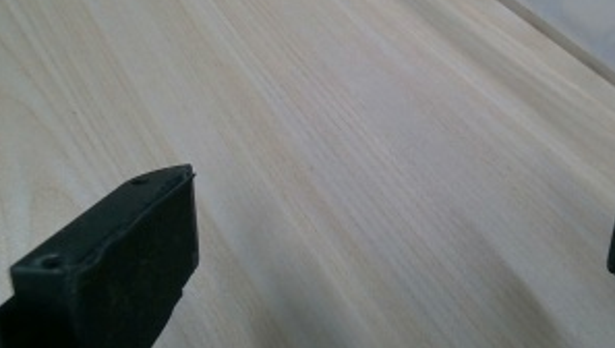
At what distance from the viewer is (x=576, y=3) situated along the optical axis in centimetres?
13.3

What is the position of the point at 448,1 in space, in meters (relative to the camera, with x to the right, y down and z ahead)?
(0.054, -0.066, 0.164)

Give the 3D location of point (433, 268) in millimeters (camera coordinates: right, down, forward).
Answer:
(34, 25, 119)

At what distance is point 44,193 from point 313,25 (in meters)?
0.102

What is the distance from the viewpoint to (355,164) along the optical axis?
13.5 cm

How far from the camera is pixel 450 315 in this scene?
0.370 feet

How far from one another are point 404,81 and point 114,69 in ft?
0.328

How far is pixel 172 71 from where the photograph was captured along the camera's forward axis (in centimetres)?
15.9

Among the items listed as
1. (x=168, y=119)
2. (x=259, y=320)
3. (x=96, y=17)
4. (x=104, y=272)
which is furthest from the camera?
(x=96, y=17)

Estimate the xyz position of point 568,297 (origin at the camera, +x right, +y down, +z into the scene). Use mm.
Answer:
(68, 32, 111)

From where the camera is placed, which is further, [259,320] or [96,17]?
[96,17]

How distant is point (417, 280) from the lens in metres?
0.118

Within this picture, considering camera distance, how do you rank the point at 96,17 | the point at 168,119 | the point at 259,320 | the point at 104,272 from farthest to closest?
the point at 96,17, the point at 168,119, the point at 259,320, the point at 104,272

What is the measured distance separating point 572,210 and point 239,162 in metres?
0.099

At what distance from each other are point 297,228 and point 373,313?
0.031 m

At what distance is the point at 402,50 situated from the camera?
0.507 feet

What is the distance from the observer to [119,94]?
157 millimetres

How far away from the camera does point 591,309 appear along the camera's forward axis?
0.109 m

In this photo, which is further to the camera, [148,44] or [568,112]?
[148,44]

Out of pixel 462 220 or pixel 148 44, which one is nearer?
pixel 462 220

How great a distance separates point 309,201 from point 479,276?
51 millimetres

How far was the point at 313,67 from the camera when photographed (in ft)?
0.507

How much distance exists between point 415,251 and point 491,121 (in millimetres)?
51
